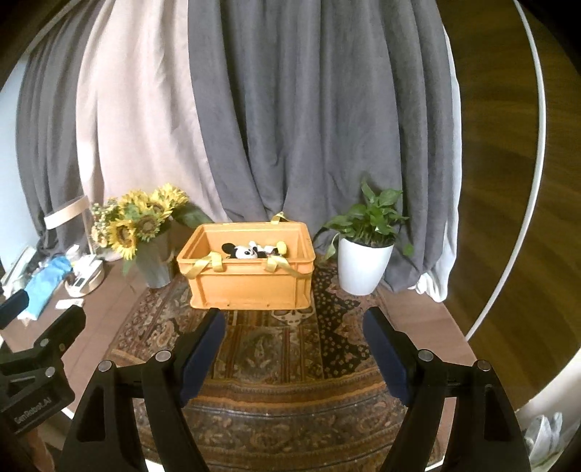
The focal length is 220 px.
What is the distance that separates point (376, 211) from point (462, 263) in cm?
28.9

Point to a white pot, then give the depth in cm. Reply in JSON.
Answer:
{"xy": [363, 261], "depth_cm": 50.4}

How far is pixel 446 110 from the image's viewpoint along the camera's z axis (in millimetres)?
354

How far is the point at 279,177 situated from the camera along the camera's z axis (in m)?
0.586

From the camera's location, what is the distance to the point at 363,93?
0.419m

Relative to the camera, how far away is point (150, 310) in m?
0.464

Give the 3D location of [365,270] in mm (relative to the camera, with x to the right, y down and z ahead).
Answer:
(166, 54, 516)

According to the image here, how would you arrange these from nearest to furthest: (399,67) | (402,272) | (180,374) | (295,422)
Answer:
(180,374), (295,422), (399,67), (402,272)

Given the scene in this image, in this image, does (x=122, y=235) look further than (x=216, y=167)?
No

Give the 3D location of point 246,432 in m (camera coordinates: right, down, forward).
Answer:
(-0.078, 0.288, 0.253)

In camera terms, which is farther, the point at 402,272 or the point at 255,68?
the point at 402,272

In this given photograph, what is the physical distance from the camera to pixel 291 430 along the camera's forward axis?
0.868ft

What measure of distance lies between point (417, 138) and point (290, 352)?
1.729ft

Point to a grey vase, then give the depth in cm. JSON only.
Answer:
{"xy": [155, 265], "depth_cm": 50.5}

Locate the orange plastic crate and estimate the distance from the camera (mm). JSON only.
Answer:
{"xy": [251, 285], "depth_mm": 474}

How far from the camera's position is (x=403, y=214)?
1.742 feet

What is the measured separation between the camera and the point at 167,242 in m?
0.519

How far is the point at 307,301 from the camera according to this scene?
504 millimetres

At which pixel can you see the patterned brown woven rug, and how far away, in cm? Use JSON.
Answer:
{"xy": [276, 352], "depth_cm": 40.4}

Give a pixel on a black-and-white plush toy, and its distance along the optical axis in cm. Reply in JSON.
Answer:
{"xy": [244, 251], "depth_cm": 49.0}

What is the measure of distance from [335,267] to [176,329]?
0.478 m

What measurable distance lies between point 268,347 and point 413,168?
0.504 metres
